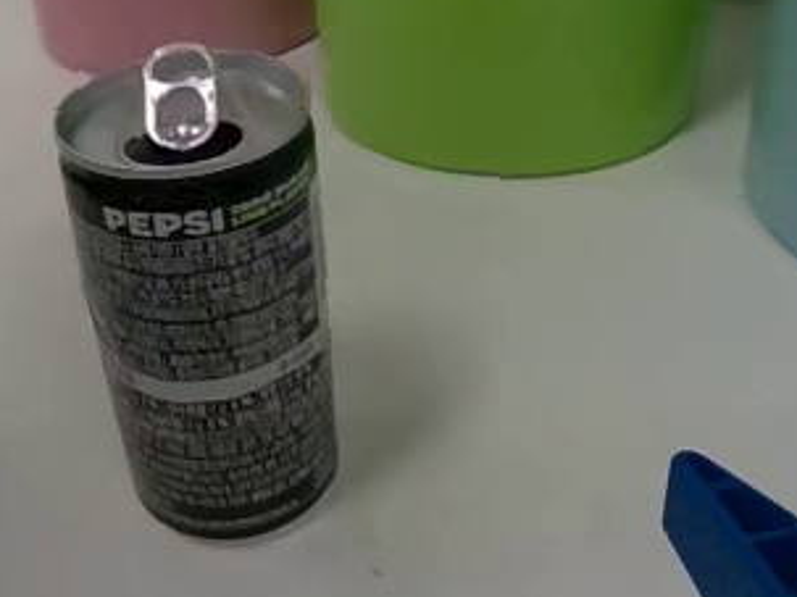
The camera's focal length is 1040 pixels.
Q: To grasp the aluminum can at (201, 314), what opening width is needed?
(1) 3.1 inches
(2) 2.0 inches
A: (2)
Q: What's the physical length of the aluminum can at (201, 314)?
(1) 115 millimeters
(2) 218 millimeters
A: (1)
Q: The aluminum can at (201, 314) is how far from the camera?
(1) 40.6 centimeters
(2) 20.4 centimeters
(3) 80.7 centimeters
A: (2)
